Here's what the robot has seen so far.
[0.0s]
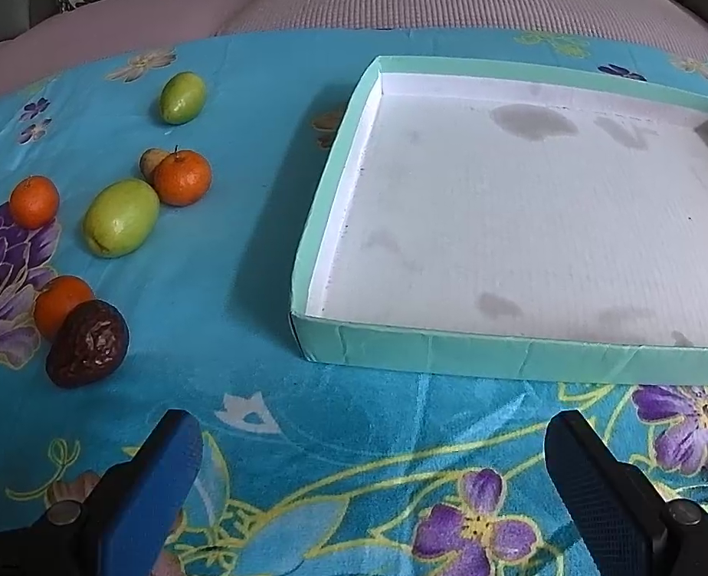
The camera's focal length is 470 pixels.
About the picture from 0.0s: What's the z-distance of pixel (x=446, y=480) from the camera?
14.8 centimeters
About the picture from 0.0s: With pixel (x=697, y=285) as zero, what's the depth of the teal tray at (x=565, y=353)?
-3.6 centimeters
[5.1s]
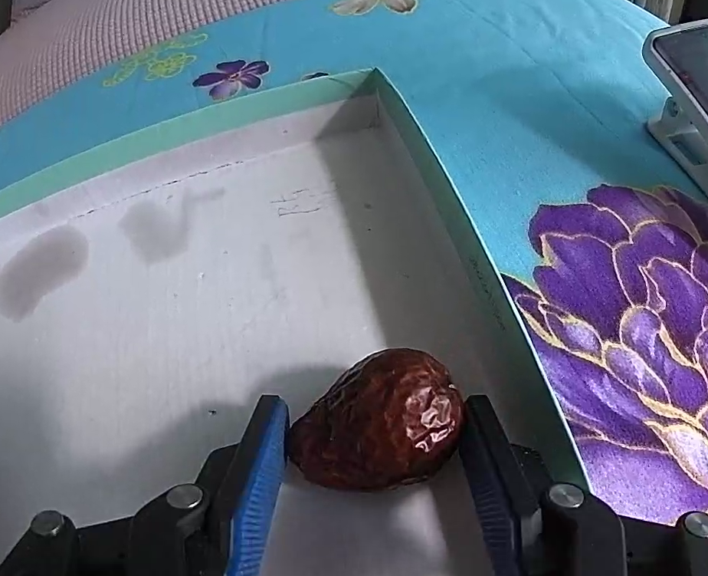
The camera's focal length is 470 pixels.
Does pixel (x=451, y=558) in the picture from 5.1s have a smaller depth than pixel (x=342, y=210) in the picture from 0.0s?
yes
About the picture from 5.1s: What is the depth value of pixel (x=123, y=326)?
15.9 centimeters
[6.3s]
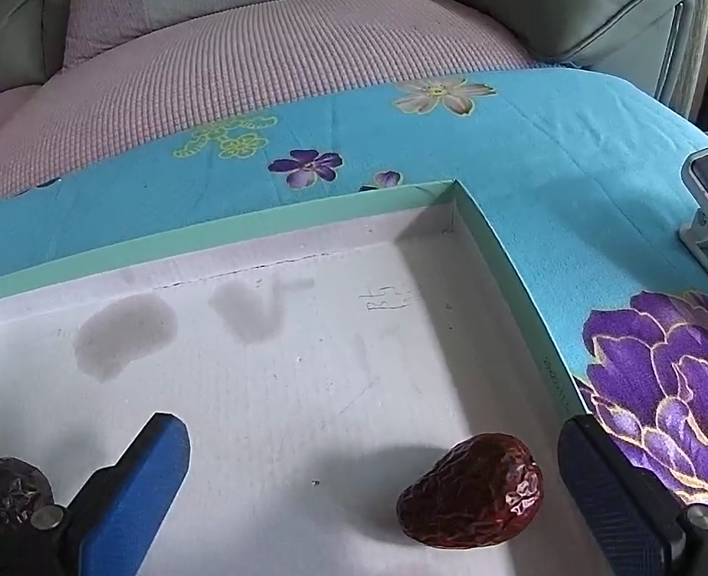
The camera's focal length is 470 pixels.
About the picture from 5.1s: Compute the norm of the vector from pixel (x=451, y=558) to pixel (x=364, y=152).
15.5 centimeters
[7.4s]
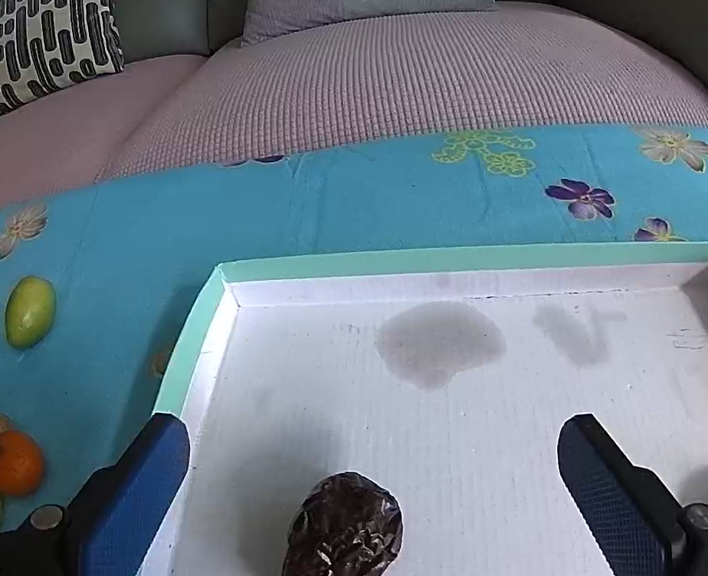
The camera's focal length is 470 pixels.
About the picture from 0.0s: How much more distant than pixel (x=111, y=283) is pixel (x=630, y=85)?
4.5 centimeters
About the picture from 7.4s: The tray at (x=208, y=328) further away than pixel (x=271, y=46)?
no
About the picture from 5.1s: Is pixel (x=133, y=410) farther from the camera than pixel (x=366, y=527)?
yes
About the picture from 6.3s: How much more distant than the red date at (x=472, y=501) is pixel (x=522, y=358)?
5.1 centimeters
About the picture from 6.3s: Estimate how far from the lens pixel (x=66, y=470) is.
15.9 centimeters
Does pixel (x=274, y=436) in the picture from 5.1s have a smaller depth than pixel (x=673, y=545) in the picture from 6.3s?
no
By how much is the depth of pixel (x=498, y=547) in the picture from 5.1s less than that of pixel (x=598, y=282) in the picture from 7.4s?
14.1 centimeters
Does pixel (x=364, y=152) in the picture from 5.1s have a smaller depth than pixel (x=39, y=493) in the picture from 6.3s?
no
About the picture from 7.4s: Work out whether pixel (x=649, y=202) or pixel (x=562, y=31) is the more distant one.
pixel (x=562, y=31)
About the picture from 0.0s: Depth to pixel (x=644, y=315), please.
18.2 centimeters
